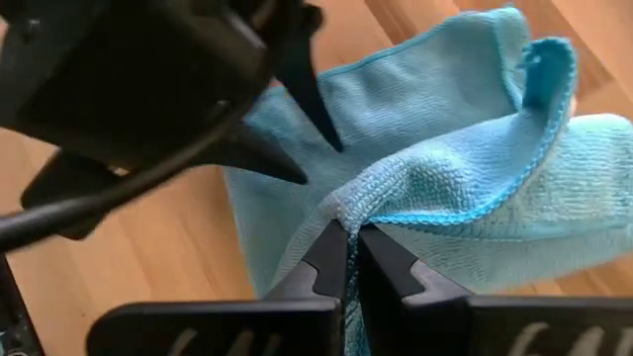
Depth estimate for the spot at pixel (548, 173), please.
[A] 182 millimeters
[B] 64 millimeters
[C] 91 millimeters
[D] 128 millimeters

D

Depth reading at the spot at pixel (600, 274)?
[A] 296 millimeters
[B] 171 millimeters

B

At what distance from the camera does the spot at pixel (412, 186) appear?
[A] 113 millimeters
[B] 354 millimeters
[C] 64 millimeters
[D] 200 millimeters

A

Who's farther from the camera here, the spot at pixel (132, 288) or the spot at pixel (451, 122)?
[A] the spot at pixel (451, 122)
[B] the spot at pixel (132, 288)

B

